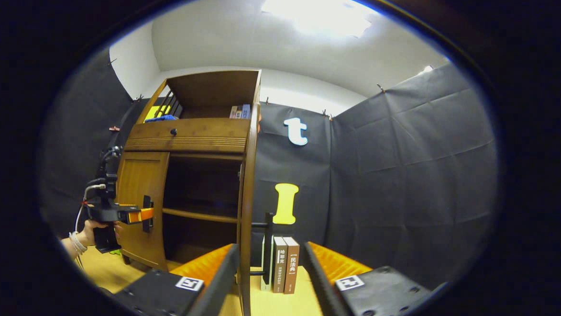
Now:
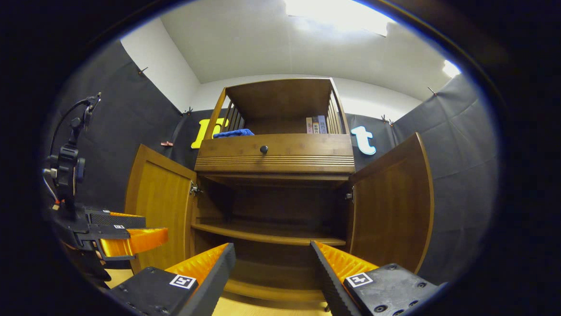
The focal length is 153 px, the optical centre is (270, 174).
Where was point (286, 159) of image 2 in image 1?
[189, 139]
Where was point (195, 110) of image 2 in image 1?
[145, 97]
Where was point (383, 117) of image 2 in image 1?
[323, 111]
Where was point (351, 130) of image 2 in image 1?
[284, 121]
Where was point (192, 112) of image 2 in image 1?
[142, 99]
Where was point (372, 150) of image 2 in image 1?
[304, 140]
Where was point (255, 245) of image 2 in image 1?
[181, 227]
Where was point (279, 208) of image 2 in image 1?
[199, 190]
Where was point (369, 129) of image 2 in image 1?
[305, 122]
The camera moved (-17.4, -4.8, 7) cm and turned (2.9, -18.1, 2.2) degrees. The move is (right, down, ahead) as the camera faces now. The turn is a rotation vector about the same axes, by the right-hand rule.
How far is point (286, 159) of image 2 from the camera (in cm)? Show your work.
In image 1: (189, 139)
Lens distortion: too large to triangulate
Estimated depth ≈ 46.8 cm
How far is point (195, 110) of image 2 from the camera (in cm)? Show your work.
In image 1: (145, 97)
Lens distortion: too large to triangulate
Estimated depth ≈ 123.6 cm
